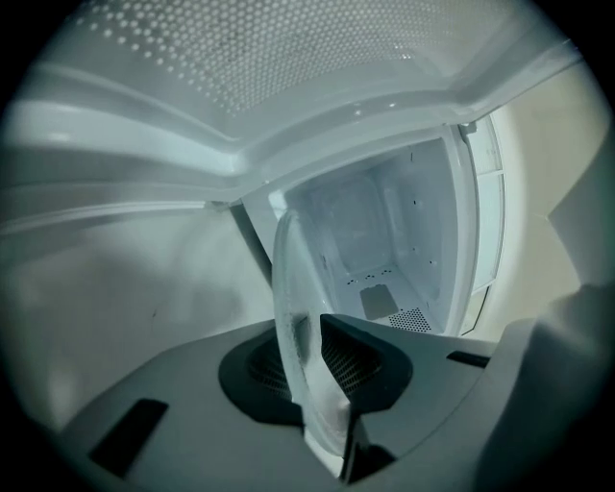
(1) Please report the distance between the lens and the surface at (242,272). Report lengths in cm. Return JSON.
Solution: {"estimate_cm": 14.3}
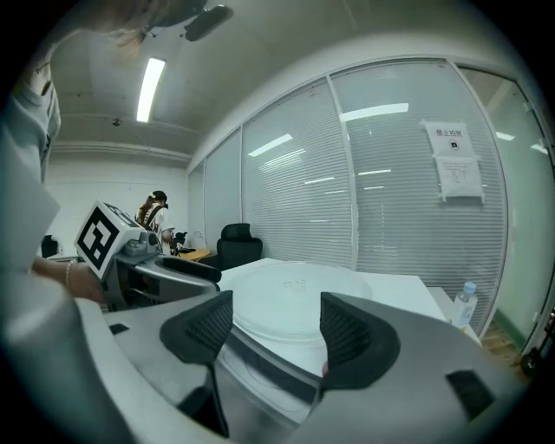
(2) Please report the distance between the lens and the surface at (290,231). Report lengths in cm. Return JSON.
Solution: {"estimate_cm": 100.9}
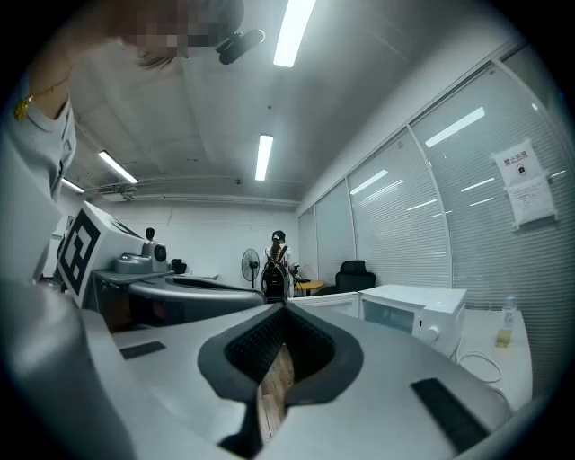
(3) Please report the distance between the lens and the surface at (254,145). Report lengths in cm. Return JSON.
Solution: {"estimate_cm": 244.2}
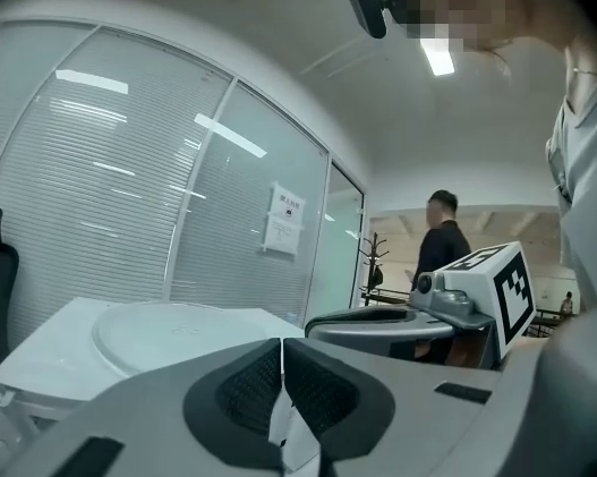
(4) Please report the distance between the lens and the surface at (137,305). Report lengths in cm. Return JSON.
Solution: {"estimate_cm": 23.8}
